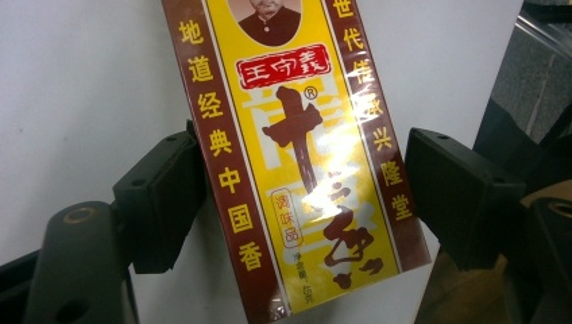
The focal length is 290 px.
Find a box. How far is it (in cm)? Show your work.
Position in the image: (306, 168)
Edge pixels: (206, 163), (387, 114)
Size in pixels = √((387 − 206)² + (163 − 114)²) = 188 px
Real size ≈ 5.7 cm
Depth = focal length × real size ÷ size in pixels = 290 × 5.7 ÷ 188 = 8.8 cm
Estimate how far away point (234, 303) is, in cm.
10.1
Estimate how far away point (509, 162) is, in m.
0.235
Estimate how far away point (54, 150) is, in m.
0.096
